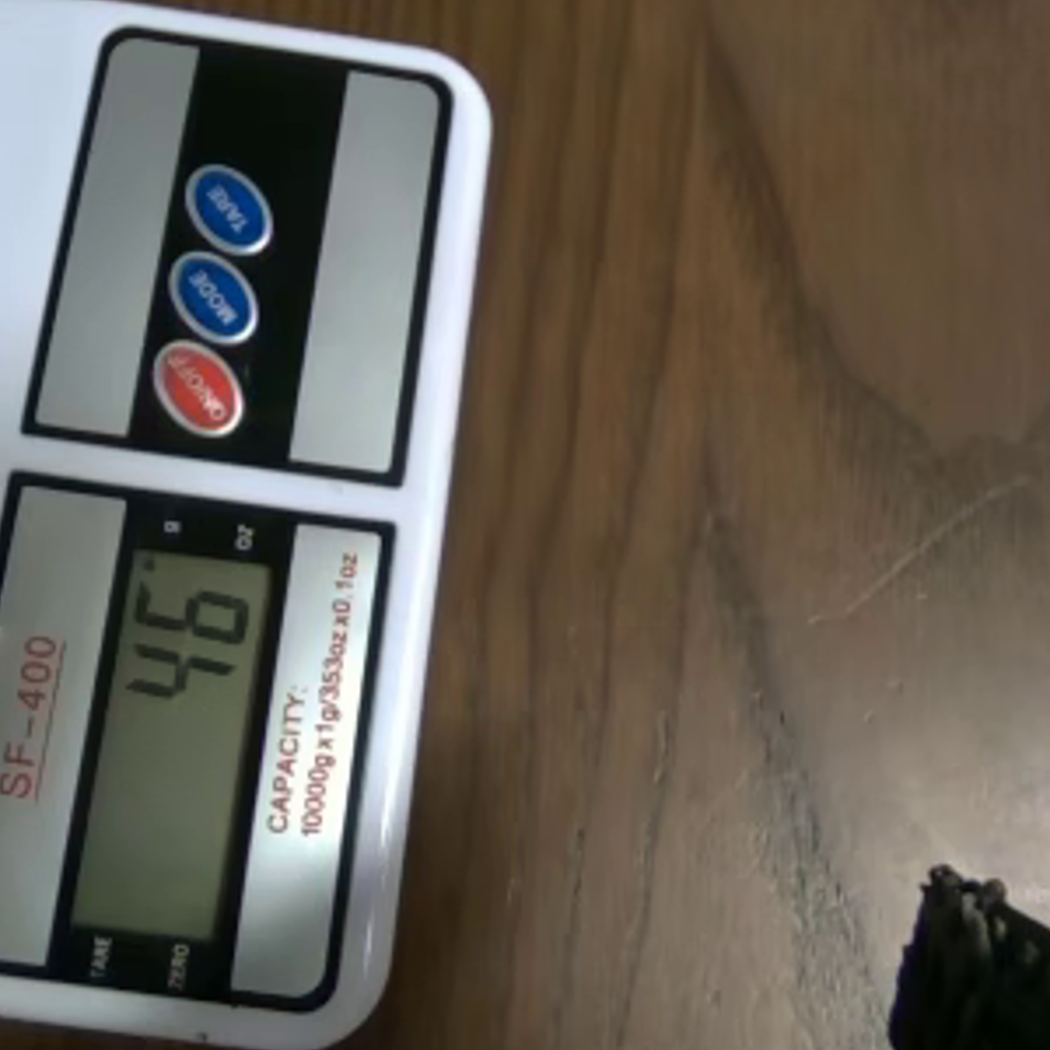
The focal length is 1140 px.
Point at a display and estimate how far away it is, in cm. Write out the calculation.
Pixel: (187, 645)
Edges: (142, 932), (201, 559)
Size in the image = √((201 − 142)² + (932 − 559)²) = 378 px
Physical size ≈ 5.1 cm
Distance from the camera = focal length × physical size / size in the image = 1140 × 5.1 / 378 = 15.4 cm
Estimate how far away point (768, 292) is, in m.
0.185
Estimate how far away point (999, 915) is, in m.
0.088
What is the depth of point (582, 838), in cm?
16.9
